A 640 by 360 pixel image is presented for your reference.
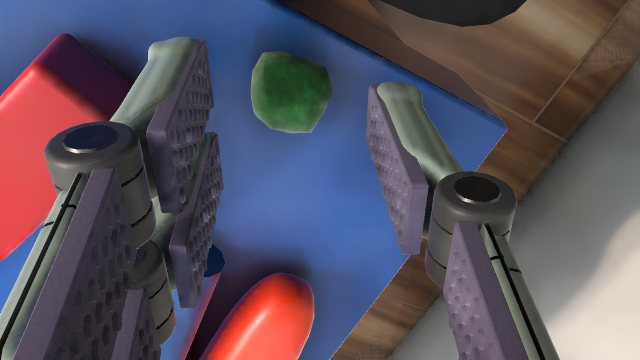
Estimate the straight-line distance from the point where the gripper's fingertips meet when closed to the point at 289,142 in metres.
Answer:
0.052

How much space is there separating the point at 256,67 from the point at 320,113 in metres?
0.023

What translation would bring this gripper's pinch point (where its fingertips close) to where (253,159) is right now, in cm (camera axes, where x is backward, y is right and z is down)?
(-5.3, -1.6, 0.0)

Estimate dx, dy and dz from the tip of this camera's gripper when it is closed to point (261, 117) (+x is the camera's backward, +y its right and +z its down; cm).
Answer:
(-2.4, -1.0, -1.1)

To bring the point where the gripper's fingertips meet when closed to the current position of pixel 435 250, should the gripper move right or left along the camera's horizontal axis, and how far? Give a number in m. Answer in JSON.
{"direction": "right", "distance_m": 0.029}

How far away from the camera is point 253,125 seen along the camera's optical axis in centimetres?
17.9

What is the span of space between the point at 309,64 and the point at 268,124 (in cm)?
2.1

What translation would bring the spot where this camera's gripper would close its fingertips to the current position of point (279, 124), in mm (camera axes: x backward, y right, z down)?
(-24, -5, -9)

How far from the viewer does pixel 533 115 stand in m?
0.423

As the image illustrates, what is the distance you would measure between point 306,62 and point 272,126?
0.021 m

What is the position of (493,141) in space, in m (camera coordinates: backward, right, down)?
(-0.194, 0.062, -0.014)

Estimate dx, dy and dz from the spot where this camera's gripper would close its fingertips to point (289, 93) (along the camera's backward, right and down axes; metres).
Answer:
(-0.018, -0.002, -0.017)

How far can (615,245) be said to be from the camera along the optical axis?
1.208 ft

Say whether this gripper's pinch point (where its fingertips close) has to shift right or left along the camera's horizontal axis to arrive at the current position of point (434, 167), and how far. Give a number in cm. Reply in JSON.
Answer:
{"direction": "right", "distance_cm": 2.9}

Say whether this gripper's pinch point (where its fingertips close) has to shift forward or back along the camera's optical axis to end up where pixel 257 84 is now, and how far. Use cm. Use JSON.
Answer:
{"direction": "forward", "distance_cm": 2.3}

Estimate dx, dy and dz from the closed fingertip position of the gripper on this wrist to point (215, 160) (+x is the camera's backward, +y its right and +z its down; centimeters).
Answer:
(-1.2, -2.1, 0.2)

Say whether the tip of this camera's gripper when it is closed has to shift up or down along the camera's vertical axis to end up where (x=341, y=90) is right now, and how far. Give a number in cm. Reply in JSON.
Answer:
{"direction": "up", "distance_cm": 2.2}

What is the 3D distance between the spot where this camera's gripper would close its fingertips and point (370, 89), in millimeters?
27

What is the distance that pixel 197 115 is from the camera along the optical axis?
11.9 centimetres

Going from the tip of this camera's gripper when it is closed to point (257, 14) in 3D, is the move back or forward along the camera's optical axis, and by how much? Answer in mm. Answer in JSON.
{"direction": "forward", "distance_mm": 28}
